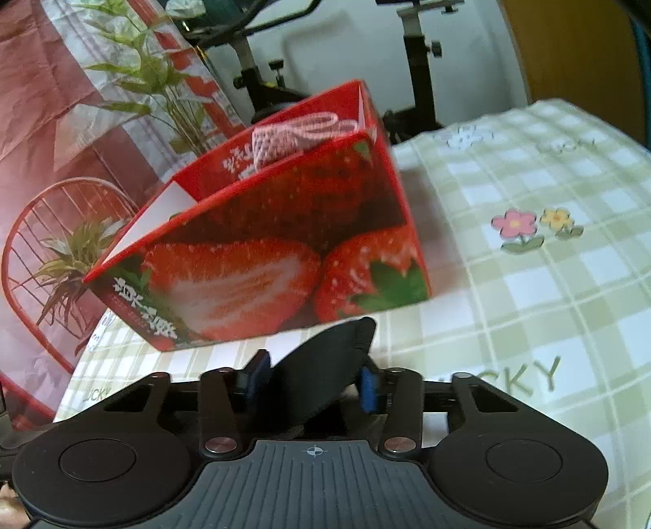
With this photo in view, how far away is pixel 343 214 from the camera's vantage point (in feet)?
0.535

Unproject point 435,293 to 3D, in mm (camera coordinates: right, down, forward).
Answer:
(90, 6, 206)

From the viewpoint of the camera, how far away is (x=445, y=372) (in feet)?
0.532

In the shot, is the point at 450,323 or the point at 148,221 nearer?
the point at 450,323

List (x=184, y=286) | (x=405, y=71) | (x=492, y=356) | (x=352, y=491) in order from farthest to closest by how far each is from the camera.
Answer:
1. (x=405, y=71)
2. (x=184, y=286)
3. (x=492, y=356)
4. (x=352, y=491)

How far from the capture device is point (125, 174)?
0.642m

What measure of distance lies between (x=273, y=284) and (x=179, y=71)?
0.931 meters

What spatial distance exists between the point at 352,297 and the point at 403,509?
17.4cm

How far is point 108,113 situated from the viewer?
0.569 meters

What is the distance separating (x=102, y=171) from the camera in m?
0.586

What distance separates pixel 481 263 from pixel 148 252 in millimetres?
249

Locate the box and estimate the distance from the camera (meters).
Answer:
(265, 252), 0.191 meters

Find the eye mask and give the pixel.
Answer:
(325, 366)

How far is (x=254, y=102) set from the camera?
0.980 meters

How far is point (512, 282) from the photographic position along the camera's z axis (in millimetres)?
176

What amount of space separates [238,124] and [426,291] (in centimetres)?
98.2

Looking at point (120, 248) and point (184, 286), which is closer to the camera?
point (184, 286)

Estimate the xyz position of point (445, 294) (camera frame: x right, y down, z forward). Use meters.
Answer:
(0.095, 0.007, 0.201)

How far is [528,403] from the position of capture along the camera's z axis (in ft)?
0.395
